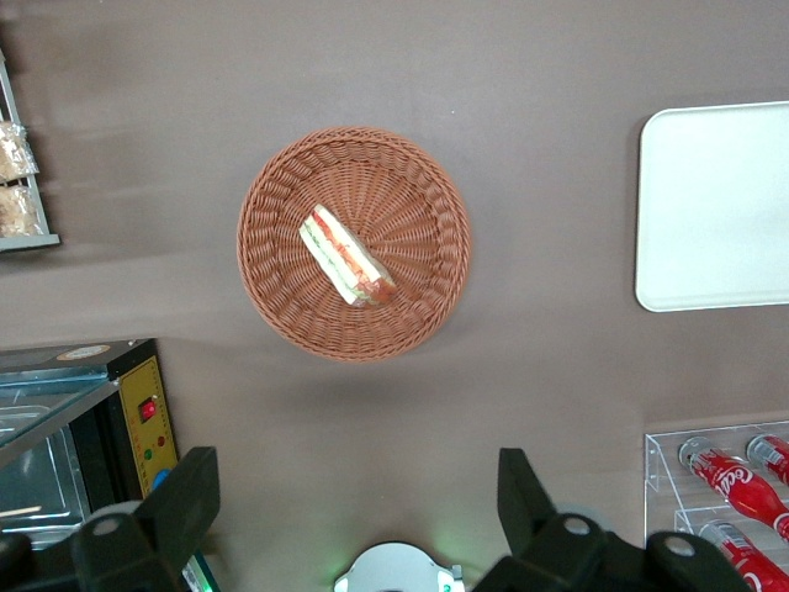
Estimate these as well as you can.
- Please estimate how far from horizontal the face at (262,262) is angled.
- 56 deg
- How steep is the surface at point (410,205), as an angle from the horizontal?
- 0 deg
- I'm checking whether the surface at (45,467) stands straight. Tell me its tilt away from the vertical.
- 88 deg
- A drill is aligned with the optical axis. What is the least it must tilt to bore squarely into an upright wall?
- 79 deg
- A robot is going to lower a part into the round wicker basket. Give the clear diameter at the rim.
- 10.7 inches
